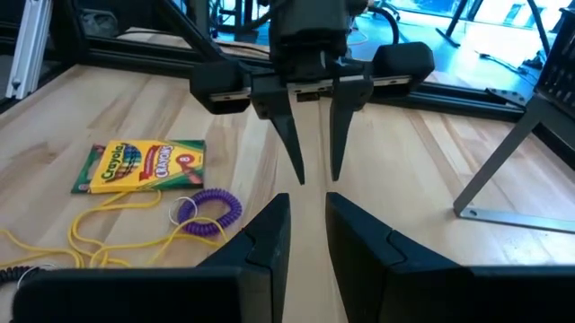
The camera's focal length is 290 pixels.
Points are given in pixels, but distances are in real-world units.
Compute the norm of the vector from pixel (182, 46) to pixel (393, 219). That's roughly 46.4 cm.
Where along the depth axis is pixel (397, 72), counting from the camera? Its depth is about 21.6 cm.
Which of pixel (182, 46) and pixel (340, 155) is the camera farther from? Pixel (182, 46) is deeper.
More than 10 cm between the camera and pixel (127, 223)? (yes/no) Yes
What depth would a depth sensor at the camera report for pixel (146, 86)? About 41.5 cm from the camera.
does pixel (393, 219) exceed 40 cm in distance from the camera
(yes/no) No
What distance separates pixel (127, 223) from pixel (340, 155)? Best guess: 18.5 cm.
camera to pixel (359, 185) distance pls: Close to 31.5 cm.
